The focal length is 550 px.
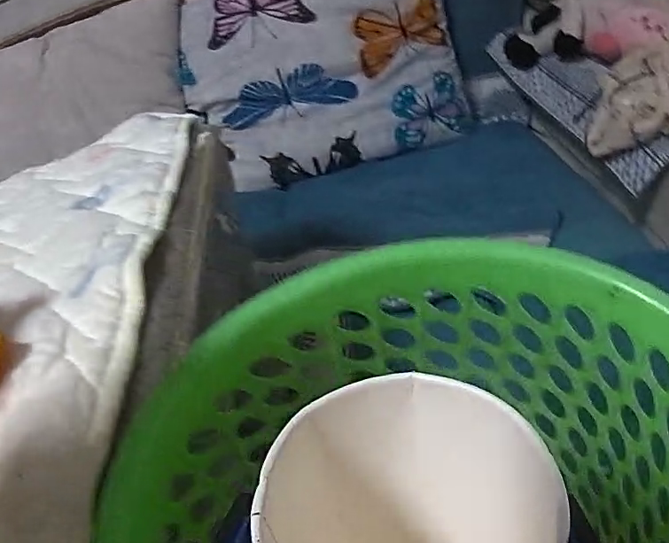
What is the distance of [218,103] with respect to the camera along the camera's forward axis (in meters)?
1.08

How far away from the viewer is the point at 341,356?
26.8 centimetres

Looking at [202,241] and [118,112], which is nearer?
[202,241]

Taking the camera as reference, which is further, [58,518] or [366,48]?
[366,48]

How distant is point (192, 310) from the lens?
0.998 feet

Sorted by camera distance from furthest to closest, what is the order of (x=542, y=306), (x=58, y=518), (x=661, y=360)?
(x=542, y=306), (x=661, y=360), (x=58, y=518)

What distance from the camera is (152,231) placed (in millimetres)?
351

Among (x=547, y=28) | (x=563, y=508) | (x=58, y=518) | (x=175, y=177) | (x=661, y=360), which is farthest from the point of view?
(x=547, y=28)

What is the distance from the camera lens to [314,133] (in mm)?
1085

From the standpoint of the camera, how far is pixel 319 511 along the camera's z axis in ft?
0.43

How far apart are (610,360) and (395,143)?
0.93m

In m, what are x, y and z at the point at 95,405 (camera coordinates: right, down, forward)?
(-0.112, 0.057, 0.231)

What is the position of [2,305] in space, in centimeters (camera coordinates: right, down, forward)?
(-22.7, 1.3, 32.3)

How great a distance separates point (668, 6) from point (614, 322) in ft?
3.19

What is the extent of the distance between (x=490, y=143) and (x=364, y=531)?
1076mm

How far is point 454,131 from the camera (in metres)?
1.15

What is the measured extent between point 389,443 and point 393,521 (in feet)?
0.09

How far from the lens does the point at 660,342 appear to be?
0.712 ft

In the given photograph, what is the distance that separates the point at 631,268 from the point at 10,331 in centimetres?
74.3

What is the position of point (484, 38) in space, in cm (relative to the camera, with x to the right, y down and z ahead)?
(32.8, -55.8, 116.8)

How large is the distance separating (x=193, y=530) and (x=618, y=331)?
0.696 ft

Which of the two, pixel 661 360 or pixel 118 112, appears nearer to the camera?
pixel 661 360

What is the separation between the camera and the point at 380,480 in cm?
13.9
